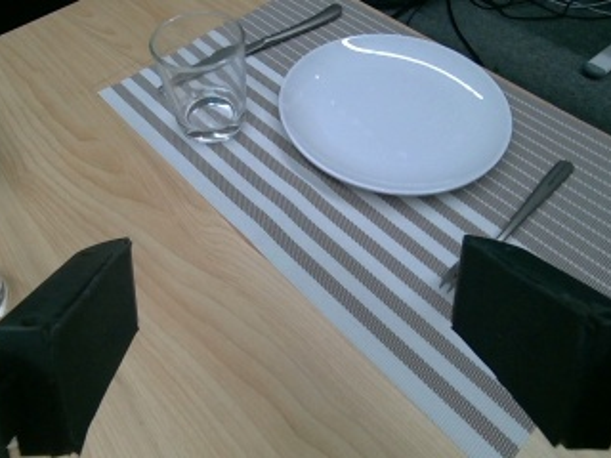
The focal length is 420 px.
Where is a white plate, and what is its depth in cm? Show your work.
Pixel: (392, 107)
Edge pixels: (277, 103), (511, 125)
Size in the image = √((511 − 277)² + (125 − 103)²) = 235 px
True size ≈ 20.1 cm
Depth = focal length × true size ÷ size in the image = 420 × 20.1 ÷ 235 = 35.9 cm
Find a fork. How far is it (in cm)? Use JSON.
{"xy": [514, 218], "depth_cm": 31.8}
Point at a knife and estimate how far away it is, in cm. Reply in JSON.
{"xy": [291, 29], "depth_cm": 44.9}
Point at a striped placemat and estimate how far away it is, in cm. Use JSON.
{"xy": [354, 250], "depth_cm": 31.2}
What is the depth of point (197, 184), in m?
0.35
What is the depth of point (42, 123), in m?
0.40
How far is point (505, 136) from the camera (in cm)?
34.5
